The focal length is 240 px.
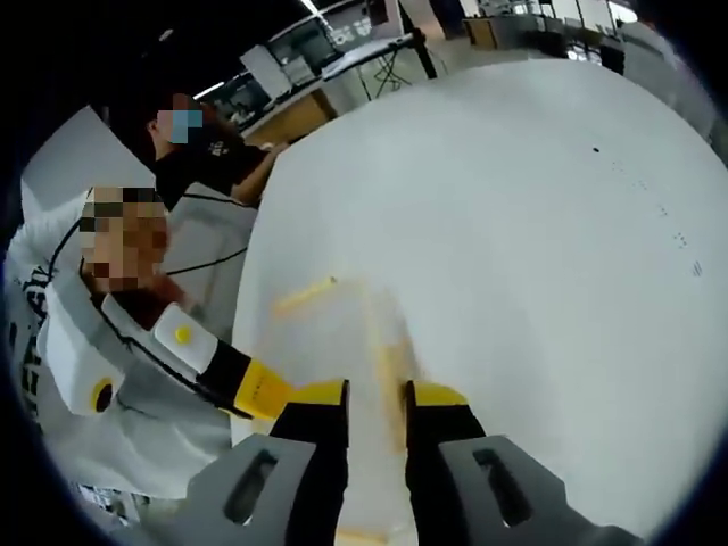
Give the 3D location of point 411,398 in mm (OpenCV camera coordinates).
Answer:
(16, 52, 94)

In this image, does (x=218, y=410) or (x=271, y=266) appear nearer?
(x=218, y=410)

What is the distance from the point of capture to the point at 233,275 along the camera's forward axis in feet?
1.347

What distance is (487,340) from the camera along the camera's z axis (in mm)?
171

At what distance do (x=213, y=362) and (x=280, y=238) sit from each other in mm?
310

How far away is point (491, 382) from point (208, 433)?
35.2 cm

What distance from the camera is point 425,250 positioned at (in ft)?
0.774

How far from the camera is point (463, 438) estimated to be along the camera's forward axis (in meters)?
0.060

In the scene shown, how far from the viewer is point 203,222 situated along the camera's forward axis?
1.256ft

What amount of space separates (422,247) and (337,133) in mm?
428

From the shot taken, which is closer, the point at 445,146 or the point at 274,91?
the point at 445,146

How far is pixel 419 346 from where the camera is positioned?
7.66 inches

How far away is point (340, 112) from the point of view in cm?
167.1

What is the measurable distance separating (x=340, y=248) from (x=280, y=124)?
180.3 cm

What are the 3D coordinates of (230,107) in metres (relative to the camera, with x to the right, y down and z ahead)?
(-2.175, -2.600, 2.501)

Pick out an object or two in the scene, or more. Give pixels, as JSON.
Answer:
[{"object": "yellow latch", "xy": [393, 370]}]

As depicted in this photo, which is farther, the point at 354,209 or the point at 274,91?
the point at 274,91

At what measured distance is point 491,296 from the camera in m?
0.186
